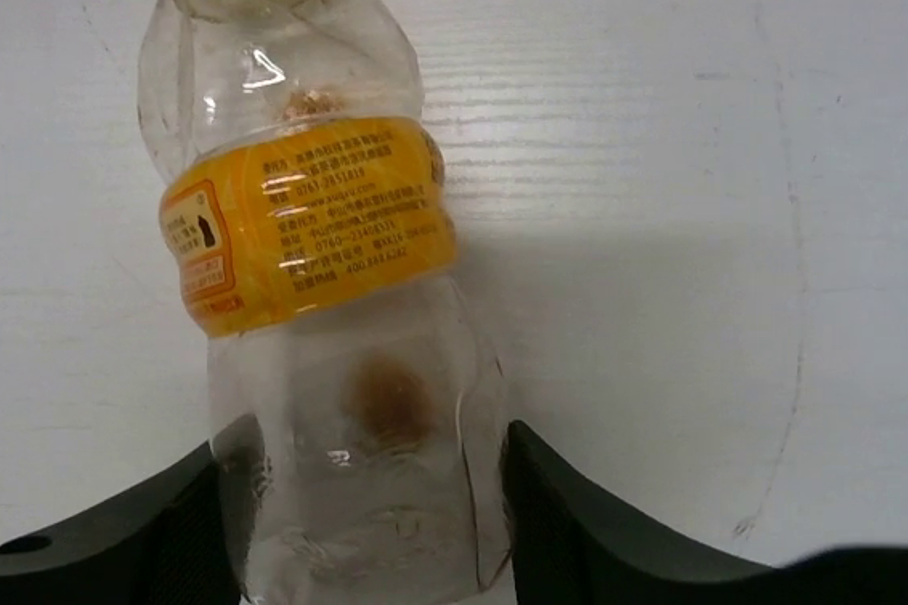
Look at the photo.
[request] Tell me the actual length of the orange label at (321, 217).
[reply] 49 mm.
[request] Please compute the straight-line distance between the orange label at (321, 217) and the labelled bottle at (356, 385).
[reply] 31 mm.
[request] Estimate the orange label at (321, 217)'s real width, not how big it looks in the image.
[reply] 28 mm.
